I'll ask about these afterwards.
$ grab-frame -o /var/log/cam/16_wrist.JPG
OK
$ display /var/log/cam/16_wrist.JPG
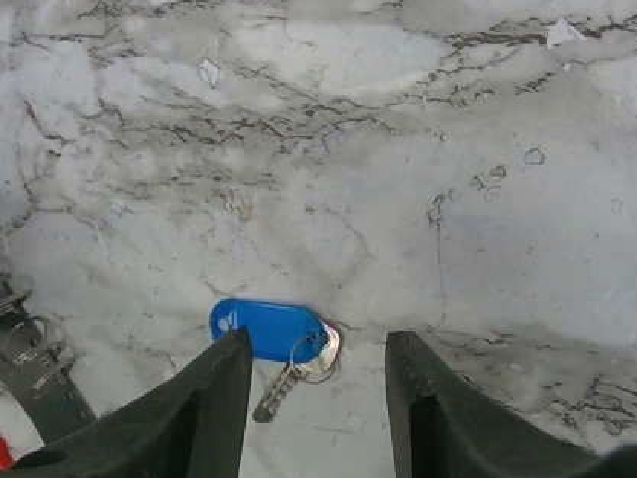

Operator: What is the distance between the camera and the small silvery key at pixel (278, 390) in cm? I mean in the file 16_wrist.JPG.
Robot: 23.2
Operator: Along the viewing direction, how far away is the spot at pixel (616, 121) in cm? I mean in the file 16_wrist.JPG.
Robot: 17.7
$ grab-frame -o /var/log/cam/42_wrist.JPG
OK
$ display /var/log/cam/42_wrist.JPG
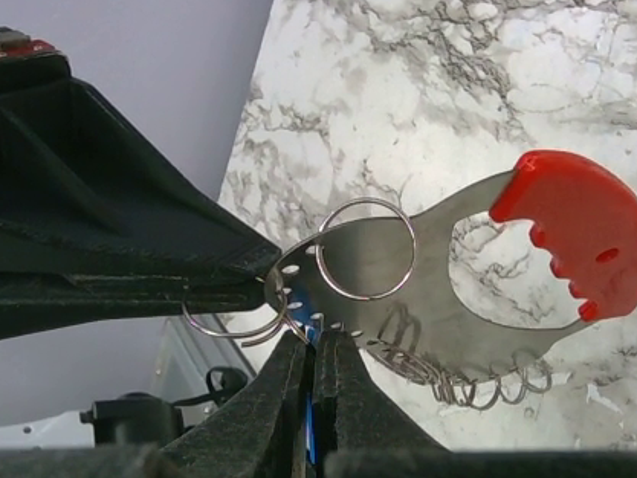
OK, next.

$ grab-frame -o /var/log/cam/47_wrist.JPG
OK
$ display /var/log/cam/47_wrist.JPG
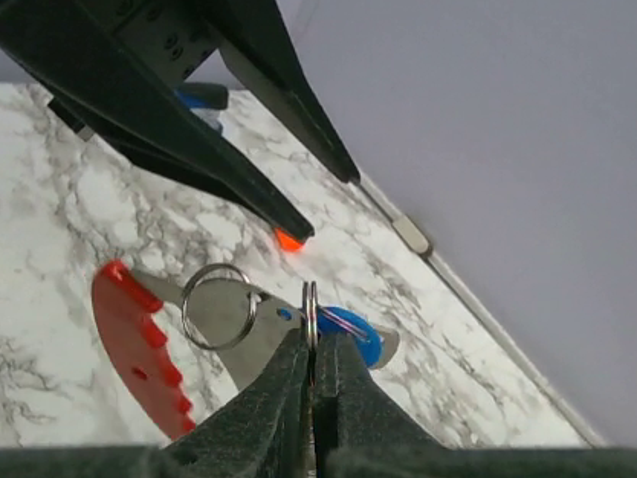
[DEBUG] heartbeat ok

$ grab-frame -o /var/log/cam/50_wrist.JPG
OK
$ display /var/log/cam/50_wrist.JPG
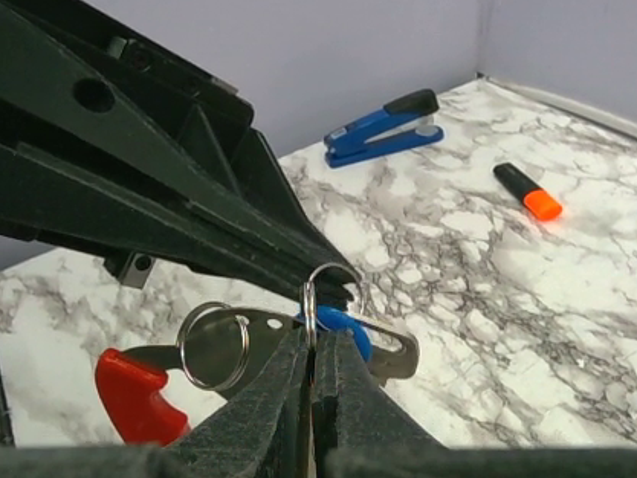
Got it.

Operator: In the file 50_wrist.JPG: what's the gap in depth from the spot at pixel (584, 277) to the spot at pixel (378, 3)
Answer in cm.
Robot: 27.4
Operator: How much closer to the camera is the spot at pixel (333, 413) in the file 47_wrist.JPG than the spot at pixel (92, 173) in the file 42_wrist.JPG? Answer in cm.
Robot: 7.2
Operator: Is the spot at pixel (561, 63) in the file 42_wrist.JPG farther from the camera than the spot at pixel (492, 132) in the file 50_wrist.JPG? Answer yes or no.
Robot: No.
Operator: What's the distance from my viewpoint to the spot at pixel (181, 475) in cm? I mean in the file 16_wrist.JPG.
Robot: 8.0
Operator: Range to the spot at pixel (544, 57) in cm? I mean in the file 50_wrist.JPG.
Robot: 81.7
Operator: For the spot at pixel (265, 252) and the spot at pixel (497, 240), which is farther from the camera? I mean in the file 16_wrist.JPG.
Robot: spot at pixel (265, 252)
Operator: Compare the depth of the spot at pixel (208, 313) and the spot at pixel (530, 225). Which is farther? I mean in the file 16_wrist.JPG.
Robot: spot at pixel (208, 313)
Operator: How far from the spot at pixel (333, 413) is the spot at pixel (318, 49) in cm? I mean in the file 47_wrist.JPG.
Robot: 88.1
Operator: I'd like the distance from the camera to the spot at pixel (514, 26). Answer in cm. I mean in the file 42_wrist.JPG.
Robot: 34.2
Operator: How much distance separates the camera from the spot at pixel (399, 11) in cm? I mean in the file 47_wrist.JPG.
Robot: 80.1
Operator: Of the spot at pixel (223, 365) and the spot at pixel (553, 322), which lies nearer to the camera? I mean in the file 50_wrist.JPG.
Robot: spot at pixel (223, 365)
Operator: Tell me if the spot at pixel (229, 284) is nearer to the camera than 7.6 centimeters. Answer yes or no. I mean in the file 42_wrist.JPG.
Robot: No.
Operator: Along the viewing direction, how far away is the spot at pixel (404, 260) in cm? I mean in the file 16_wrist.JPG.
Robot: 20.7
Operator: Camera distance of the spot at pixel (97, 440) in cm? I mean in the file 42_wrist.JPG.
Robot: 42.6
